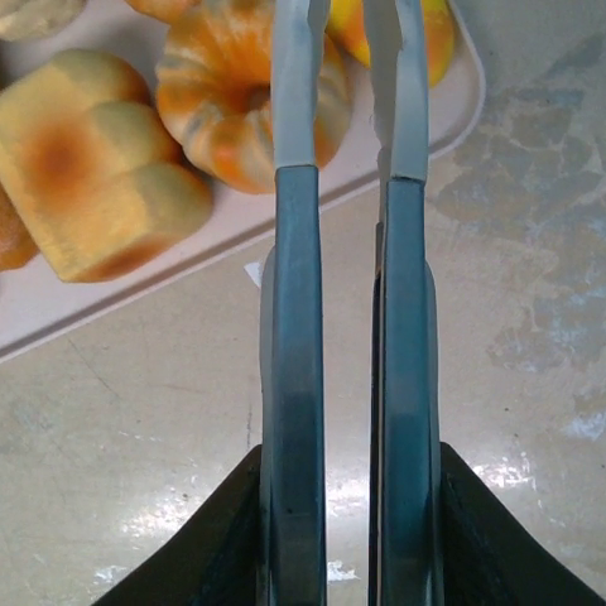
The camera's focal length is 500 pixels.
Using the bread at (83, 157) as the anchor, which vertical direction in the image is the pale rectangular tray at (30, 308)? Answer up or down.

down

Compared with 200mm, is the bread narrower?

yes

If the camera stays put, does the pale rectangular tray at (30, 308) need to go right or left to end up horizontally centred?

right

